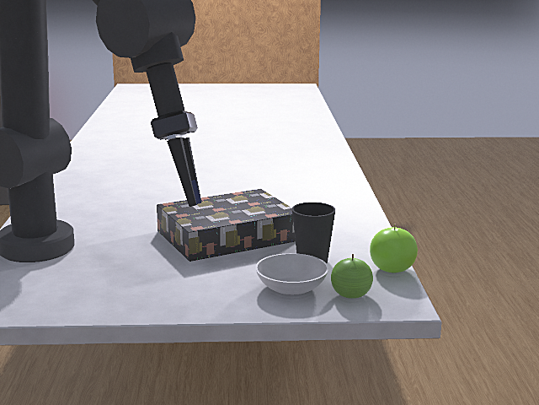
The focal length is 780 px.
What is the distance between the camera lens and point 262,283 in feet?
4.156

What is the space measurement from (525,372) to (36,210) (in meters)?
1.983

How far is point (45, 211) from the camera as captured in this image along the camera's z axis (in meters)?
1.352

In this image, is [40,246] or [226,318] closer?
[226,318]

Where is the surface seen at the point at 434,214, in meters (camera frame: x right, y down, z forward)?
(0.898, 0.067, 4.273)

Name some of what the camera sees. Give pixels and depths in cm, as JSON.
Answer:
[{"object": "cup", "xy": [313, 229], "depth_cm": 129.5}, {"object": "box", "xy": [226, 224], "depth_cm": 136.9}]

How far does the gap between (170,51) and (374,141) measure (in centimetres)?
475.2

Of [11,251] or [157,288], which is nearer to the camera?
[157,288]

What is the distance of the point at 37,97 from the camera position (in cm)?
128.3

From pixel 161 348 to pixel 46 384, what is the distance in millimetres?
433

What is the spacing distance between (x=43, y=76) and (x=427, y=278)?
8.200 feet

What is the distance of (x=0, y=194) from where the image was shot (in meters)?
4.374

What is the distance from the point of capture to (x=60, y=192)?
1706mm

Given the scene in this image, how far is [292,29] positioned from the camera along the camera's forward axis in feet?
9.553

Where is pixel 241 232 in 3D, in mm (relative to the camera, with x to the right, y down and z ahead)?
(-50, 53, 1379)

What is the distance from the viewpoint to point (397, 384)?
265.6 cm

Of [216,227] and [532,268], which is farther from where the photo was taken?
[532,268]

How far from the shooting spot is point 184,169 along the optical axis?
1.145m
